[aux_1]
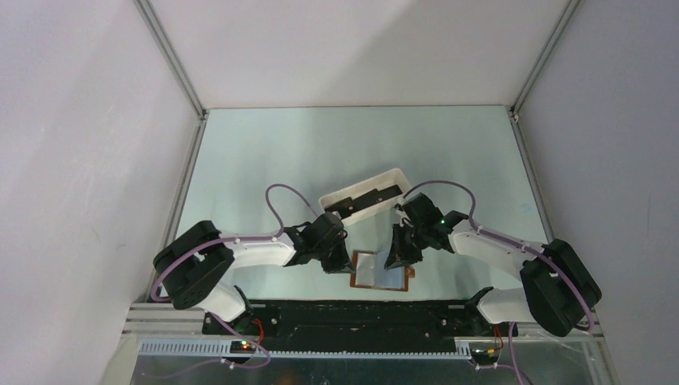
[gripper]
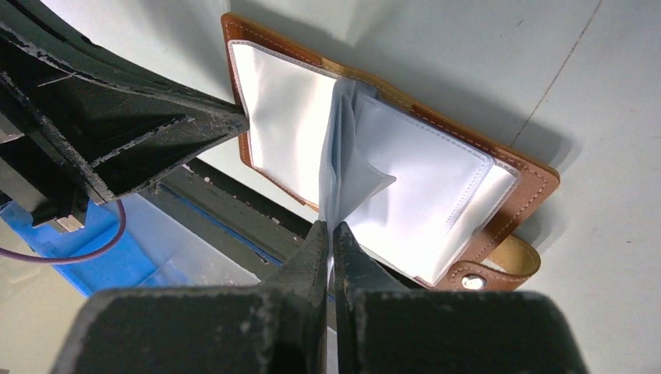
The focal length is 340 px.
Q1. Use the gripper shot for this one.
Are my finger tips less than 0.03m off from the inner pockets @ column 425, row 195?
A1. No

